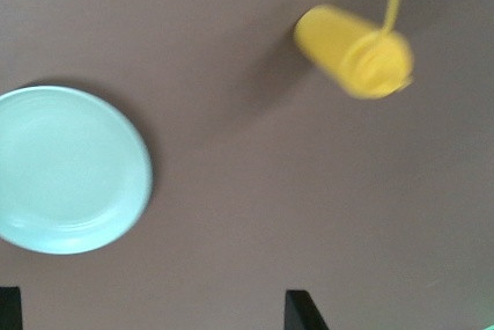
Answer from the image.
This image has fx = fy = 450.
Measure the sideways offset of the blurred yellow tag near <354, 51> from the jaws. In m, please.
About 0.133 metres to the right, I think.
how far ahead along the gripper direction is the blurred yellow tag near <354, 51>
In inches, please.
6.7 inches or so.
